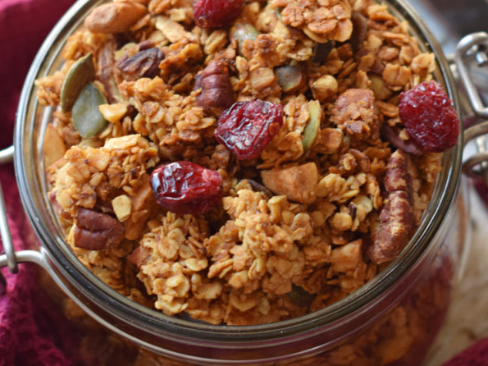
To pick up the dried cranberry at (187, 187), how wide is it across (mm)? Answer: 11 millimeters
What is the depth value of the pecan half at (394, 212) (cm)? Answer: 26.1 centimeters
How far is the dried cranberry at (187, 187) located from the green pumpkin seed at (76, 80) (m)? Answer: 0.040 meters
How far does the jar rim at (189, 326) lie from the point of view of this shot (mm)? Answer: 259 millimeters
